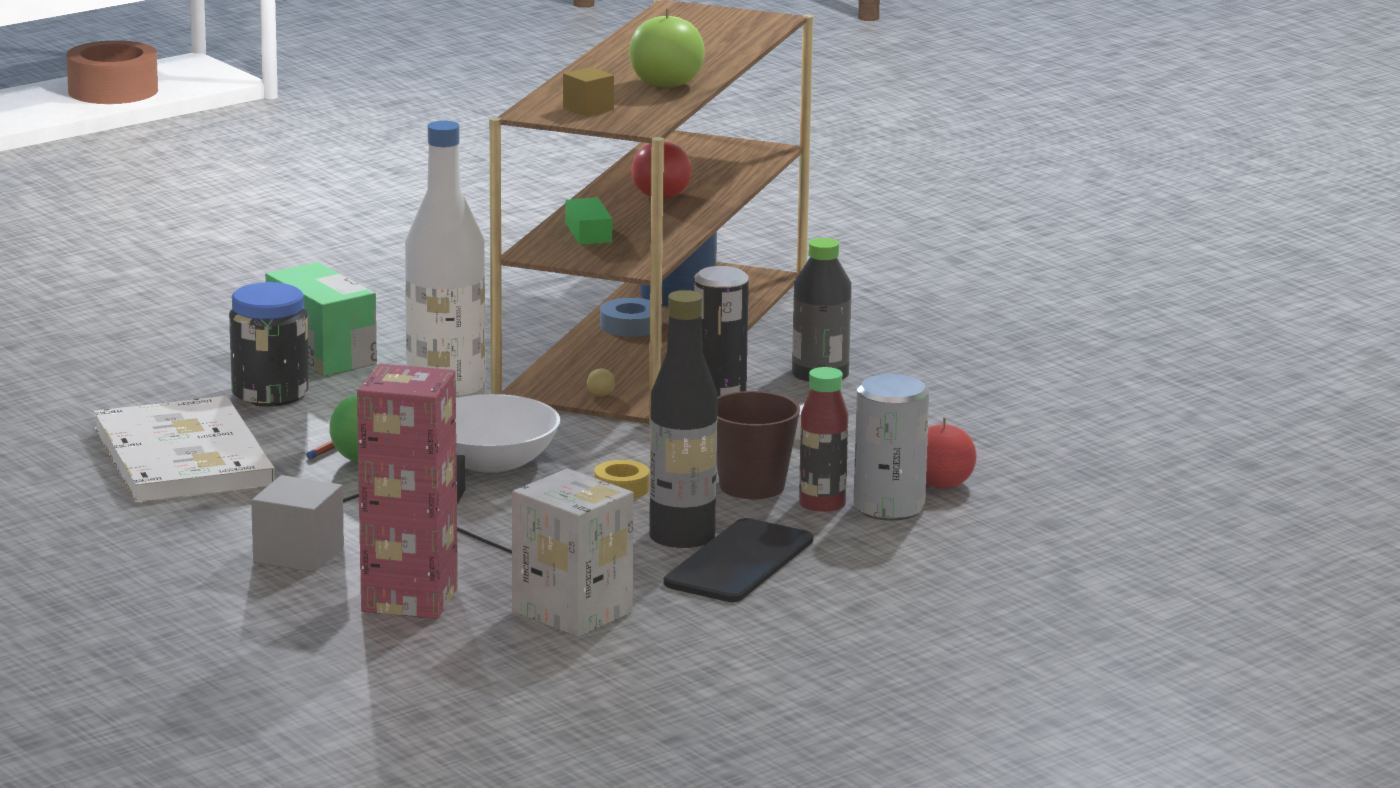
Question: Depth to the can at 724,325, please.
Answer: about 377cm

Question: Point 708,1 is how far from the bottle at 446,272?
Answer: about 158cm

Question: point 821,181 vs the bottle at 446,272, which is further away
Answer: point 821,181

